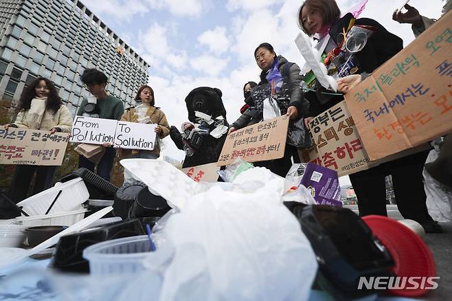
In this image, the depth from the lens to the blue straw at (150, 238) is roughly 43.4 cm.
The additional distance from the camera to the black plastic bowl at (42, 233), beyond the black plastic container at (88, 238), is 23.9 cm.
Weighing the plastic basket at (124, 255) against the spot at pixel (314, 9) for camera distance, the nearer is the plastic basket at (124, 255).
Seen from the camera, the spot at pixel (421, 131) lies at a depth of 60.4 cm.
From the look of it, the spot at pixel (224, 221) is 34.4 cm from the camera.
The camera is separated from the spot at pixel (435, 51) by 59.4 cm.
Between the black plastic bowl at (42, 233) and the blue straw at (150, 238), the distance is 47.6 cm.
